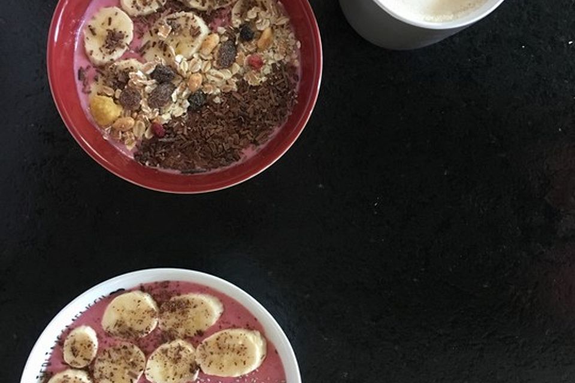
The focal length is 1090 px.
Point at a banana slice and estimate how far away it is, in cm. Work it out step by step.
Location: (232, 352)
Edge pixels: (196, 359), (266, 346)
Span in the image = √((266 - 196)² + (359 - 346)²) = 71 px
Real span ≈ 3.9 cm
Distance = focal length × real span / span in the image = 1090 × 3.9 / 71 = 59.9 cm
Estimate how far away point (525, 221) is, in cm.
61.6
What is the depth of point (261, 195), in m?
0.607
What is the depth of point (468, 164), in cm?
61.3
